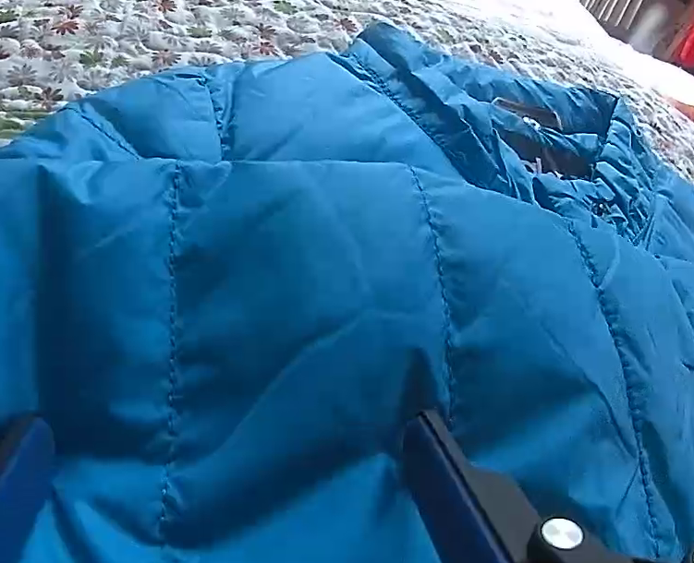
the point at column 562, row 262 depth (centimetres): 16.4
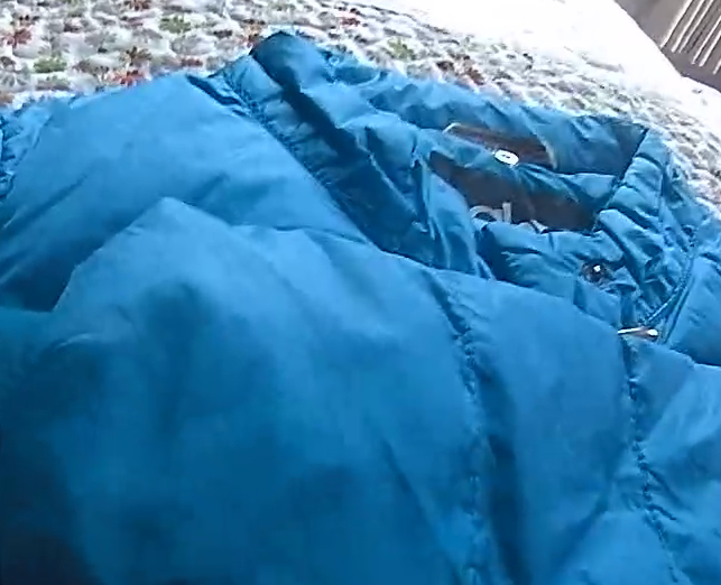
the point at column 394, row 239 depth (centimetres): 19.7
